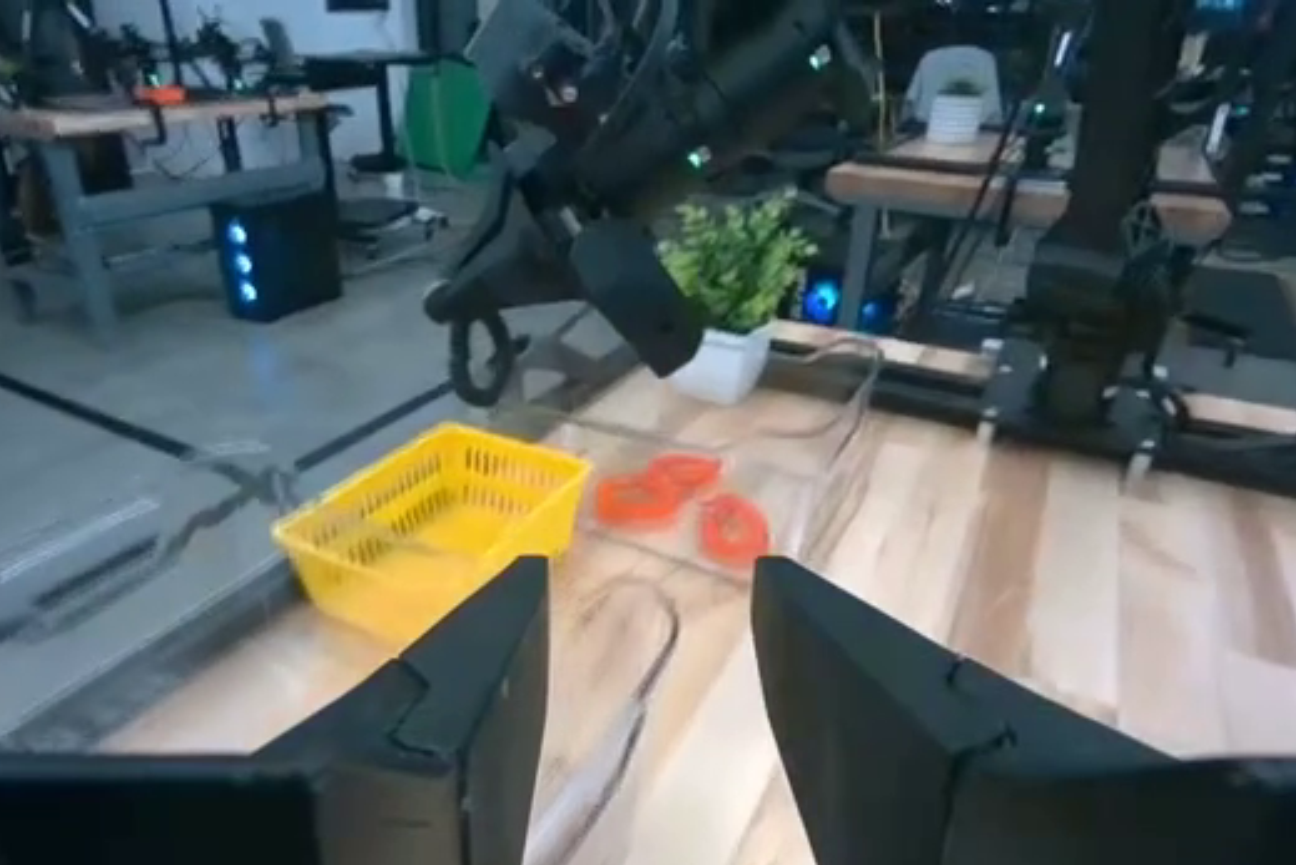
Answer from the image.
Input: What's the range from the camera to the orange keychain at (736,539)?
[a] 520 millimeters [b] 360 millimeters
Output: [a] 520 millimeters
Input: From this photo, how wide is the orange keychain at (736,539)?
[a] 21 millimeters [b] 10 millimeters [c] 42 millimeters [d] 5 millimeters
Output: [c] 42 millimeters
